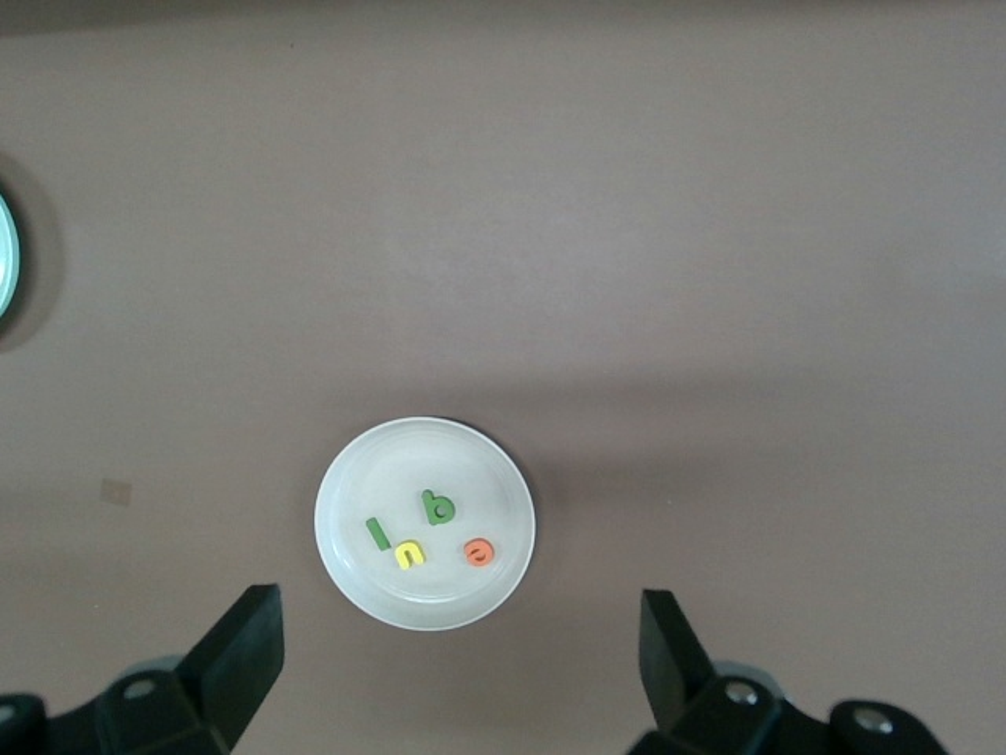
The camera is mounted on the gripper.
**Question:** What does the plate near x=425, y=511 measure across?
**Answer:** 19.9 centimeters.

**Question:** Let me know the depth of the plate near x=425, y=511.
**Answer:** 56.2 centimeters.

